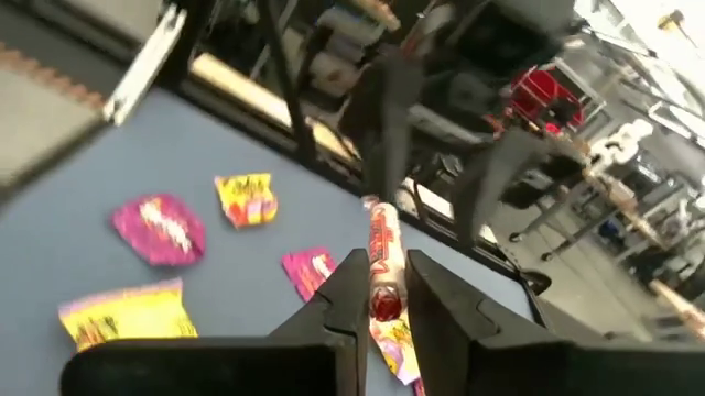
The camera is separated from the spot at pixel x=468, y=255 by 67.6 cm.
Taking depth into account, the spot at pixel x=292, y=330 and the spot at pixel x=468, y=255 are 66.2 cm apart.
The camera is separated from the spot at pixel x=646, y=43 by 381.6 cm.
By my estimate, the spot at pixel x=141, y=260 is 29.2 cm from the camera.
The picture puts the spot at pixel x=581, y=266 at a depth of 435.9 cm.
